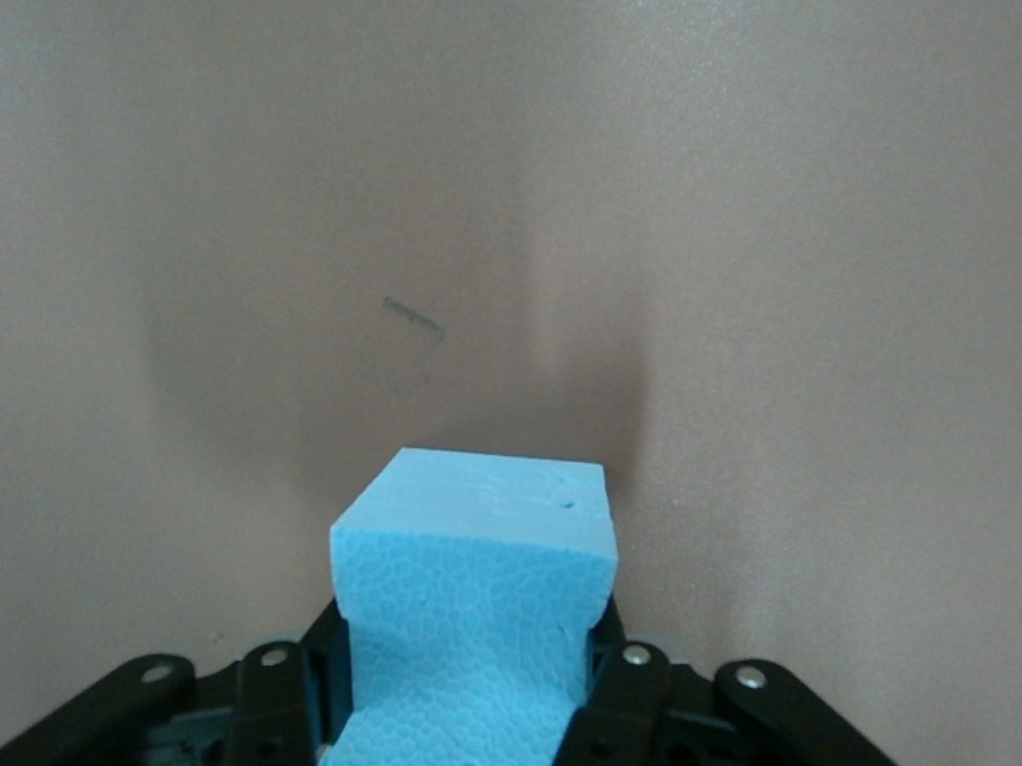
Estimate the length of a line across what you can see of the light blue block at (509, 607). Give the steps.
Real size ≈ 5.4 cm
Edges: (340, 607), (604, 607)
Size in the image = 604 - 340 = 264 px
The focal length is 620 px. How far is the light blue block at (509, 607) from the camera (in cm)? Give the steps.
Distance = focal length * real size / size in the image = 620 * 5.4 / 264 = 12.7 cm
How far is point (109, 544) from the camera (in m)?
0.191
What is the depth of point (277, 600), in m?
0.190
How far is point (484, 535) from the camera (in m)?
0.124
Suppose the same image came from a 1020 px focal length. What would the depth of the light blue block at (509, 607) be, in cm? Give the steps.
Distance = focal length * real size / size in the image = 1020 * 5.4 / 264 = 20.9 cm
